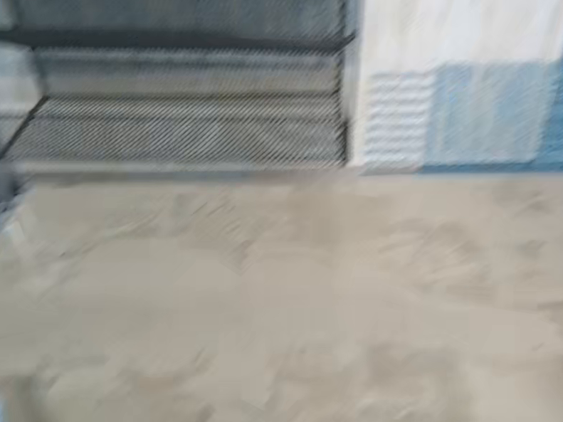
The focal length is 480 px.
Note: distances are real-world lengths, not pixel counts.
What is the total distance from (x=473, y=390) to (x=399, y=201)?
212mm

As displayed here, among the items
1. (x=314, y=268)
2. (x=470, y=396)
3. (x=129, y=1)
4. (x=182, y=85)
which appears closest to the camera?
(x=470, y=396)

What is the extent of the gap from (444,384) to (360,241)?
155 millimetres

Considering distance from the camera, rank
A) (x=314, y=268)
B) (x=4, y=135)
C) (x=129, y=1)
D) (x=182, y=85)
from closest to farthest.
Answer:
(x=314, y=268)
(x=129, y=1)
(x=182, y=85)
(x=4, y=135)

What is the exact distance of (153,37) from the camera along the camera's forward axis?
0.498 metres

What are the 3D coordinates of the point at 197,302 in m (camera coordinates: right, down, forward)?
(-0.071, 0.073, 0.401)

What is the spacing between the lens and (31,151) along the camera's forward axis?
0.566 m

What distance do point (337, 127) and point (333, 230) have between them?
135 mm

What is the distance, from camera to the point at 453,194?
1.653 ft

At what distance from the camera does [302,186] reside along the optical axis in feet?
1.738

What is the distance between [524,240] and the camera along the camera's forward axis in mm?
441

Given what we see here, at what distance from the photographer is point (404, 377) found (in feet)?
1.106

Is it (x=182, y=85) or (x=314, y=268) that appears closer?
(x=314, y=268)

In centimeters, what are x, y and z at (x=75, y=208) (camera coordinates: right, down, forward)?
(-21.9, 0.0, 51.3)

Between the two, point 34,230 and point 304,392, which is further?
point 34,230

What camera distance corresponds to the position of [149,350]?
1.198ft

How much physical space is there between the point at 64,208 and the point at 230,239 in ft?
0.629

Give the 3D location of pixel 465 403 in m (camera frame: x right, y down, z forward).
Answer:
(0.126, 0.124, 0.319)

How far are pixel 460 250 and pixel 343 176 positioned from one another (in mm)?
157

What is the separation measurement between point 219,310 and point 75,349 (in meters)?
0.115

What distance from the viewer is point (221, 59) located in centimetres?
50.8

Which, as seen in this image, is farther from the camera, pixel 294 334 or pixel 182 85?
pixel 182 85

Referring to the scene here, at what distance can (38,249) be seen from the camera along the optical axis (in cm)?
46.3
